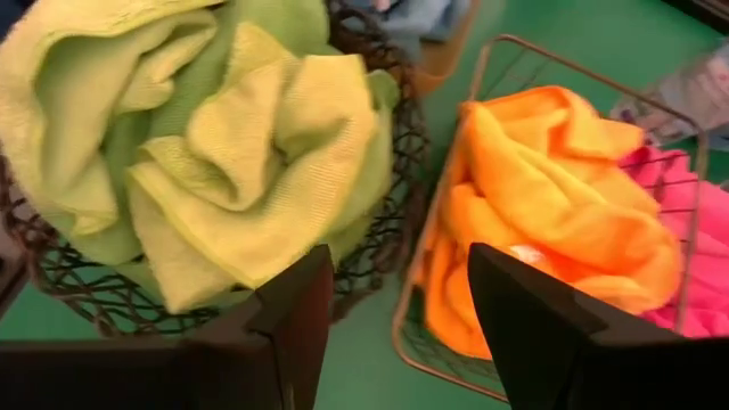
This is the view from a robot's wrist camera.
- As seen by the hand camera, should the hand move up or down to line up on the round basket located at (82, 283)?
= down
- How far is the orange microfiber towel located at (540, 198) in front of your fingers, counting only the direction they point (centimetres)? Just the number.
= 19.7
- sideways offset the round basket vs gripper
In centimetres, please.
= 21.2 left
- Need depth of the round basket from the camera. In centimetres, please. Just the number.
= 26.3
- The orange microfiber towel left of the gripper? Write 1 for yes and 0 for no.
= 0
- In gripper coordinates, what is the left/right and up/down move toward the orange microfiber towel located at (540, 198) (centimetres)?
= 13.9 right; 4.9 down
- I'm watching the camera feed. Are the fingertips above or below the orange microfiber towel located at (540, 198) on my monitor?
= below
